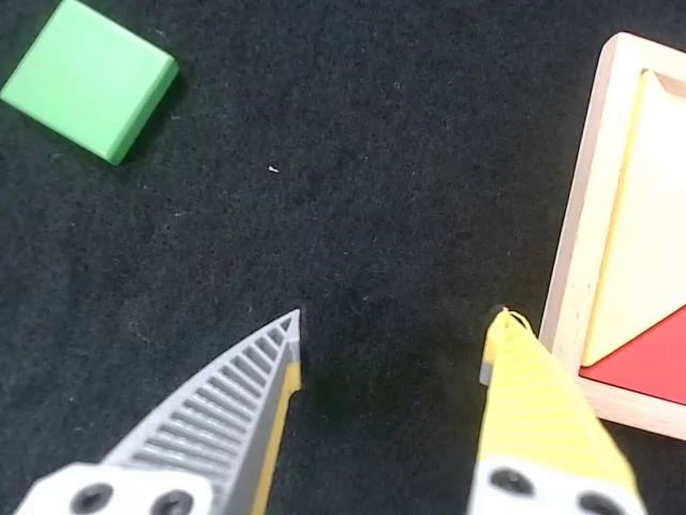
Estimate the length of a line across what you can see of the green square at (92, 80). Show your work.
Actual size ~ 3.8 cm
Endpoints: (31, 45), (151, 115)
Size in the image = sqrt((151 - 31)**2 + (115 - 45)**2) = 139 px
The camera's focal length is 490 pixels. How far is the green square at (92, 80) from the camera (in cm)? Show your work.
Distance from the camera = focal length * actual size / size in the image = 490 * 3.8 / 139 = 13.4 cm
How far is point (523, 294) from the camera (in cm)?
15.4
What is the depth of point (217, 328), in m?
0.144
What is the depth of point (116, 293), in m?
0.143
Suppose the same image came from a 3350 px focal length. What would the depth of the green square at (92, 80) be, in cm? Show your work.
Distance from the camera = focal length * actual size / size in the image = 3350 * 3.8 / 139 = 91.6 cm
